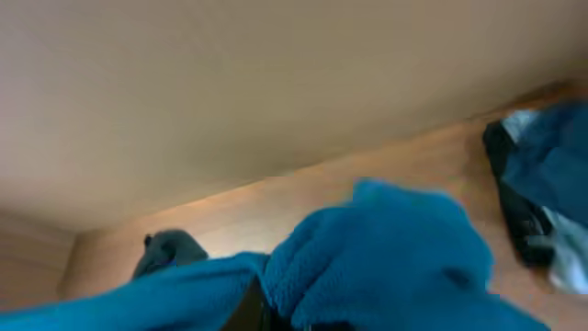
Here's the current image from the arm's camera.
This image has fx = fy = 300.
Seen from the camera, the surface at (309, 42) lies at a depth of 41.3 cm.
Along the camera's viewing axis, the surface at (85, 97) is 46.3 cm out.
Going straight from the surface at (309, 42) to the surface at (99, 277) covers 85.7 cm.
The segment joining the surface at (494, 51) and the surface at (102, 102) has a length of 62.1 cm.
